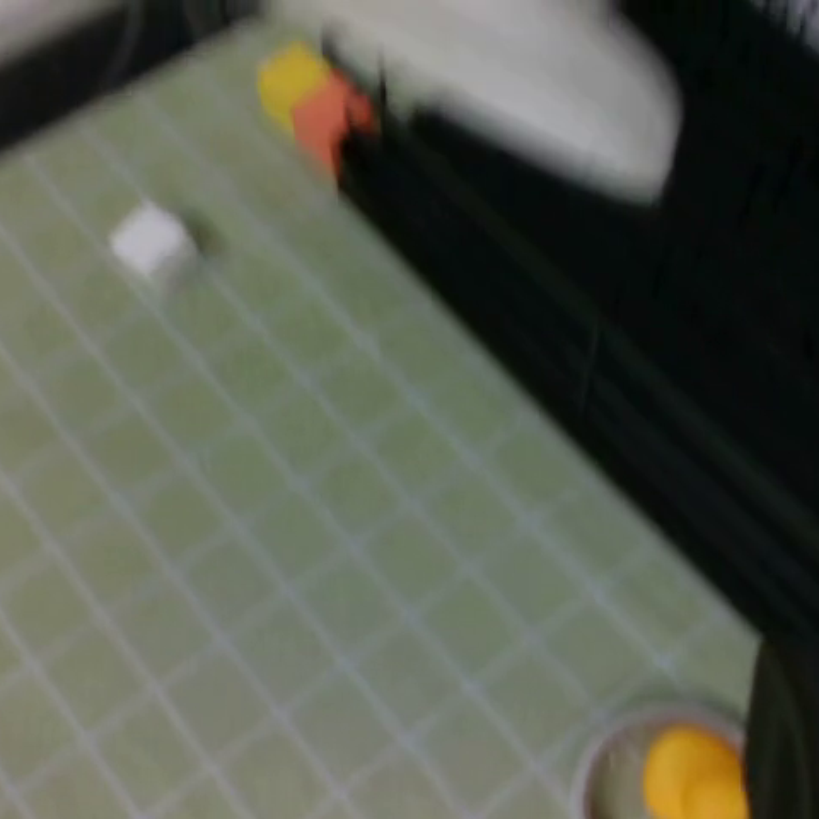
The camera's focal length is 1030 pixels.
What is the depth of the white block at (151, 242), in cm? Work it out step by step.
True span ≈ 4.1 cm
Edge pixels: (126, 217), (182, 273)
Span in the image = √((182 − 126)² + (273 − 217)²) = 79 px
Distance = focal length × true span / span in the image = 1030 × 4.1 / 79 = 53.5 cm
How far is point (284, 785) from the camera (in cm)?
48.1
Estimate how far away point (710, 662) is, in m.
0.497
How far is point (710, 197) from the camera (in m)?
0.581
